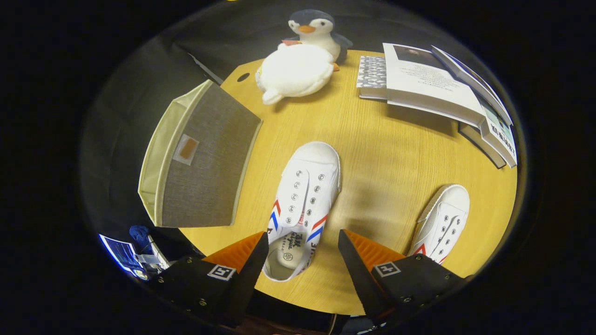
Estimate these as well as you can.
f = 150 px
Camera distance of the point at (212, 155) in cm? Format: JSON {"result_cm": 20.9}
Camera distance of the point at (322, 223) in cm? Format: JSON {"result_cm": 17.5}
Camera distance of the point at (361, 261) in cm? Format: JSON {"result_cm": 8.3}
Camera distance of the point at (342, 200) in cm? Format: JSON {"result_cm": 22.3}
Camera distance of the point at (257, 219) in cm? Format: JSON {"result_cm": 26.3}
Camera distance of the point at (385, 237) in cm? Format: JSON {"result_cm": 18.3}
